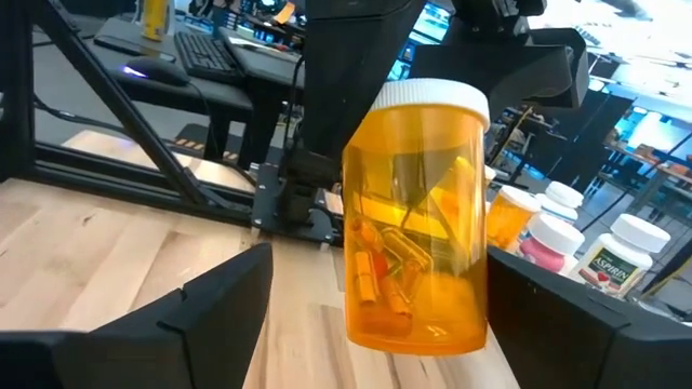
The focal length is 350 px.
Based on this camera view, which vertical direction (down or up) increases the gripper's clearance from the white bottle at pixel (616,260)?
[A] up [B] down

[A]

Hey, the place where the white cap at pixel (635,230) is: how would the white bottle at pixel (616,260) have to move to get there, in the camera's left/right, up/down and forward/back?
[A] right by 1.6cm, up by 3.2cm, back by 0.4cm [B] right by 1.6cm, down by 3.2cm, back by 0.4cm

[A]

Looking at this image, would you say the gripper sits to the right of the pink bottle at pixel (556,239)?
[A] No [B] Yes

[A]

